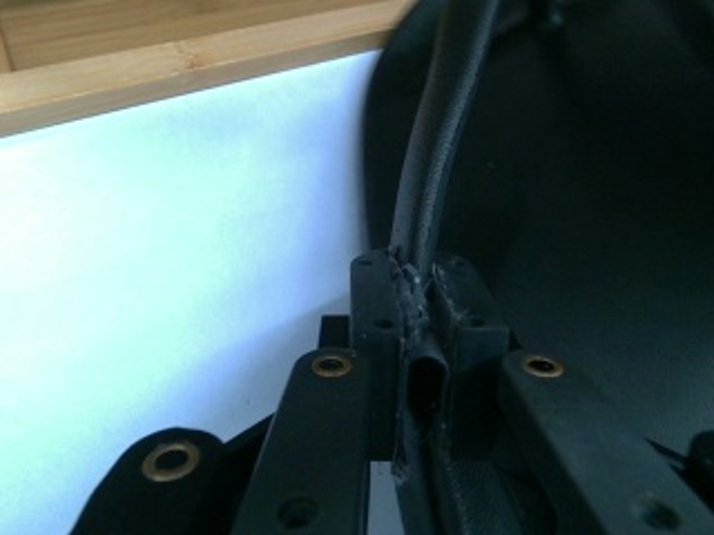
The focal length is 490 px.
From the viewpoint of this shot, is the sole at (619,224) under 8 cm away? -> No.
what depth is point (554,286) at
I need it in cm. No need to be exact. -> 17 cm.
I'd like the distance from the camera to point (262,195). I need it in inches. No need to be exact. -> 7 in.
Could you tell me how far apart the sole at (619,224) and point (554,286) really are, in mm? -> 42 mm.
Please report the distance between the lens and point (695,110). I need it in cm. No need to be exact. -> 22 cm.
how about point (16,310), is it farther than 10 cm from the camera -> Yes.
